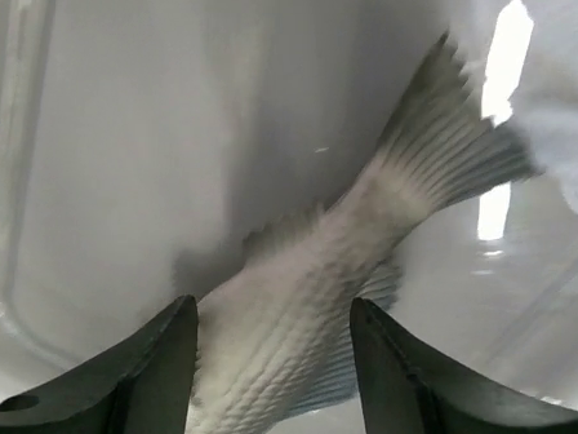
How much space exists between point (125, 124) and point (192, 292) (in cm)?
6.5

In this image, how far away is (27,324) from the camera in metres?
0.208

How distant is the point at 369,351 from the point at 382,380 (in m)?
0.015

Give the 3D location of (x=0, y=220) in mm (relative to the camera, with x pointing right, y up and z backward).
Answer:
(-106, -1, -183)

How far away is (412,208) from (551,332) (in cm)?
7.2

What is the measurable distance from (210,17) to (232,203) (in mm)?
56

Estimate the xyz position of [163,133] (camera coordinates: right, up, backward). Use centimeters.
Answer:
(-3.9, 2.5, -15.5)

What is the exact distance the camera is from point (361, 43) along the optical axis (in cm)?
13.3

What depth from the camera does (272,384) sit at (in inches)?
5.50

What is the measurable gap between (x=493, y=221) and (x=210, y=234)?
90mm

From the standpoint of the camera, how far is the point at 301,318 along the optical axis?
0.142 m

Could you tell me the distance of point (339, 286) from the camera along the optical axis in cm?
14.5

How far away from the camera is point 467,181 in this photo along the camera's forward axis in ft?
0.449

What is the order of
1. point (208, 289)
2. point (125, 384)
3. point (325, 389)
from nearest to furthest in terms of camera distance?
point (125, 384) → point (325, 389) → point (208, 289)

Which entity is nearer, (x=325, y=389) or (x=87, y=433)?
(x=87, y=433)

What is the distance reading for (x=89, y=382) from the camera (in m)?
0.081

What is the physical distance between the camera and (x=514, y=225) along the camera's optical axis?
0.491ft

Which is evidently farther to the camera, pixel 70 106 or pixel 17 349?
pixel 17 349

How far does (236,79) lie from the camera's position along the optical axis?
143mm

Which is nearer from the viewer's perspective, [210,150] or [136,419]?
[136,419]

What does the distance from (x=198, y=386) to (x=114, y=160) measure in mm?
77

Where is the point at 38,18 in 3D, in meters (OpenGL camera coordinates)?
(-0.072, 0.056, -0.145)

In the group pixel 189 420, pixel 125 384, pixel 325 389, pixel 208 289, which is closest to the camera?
pixel 125 384
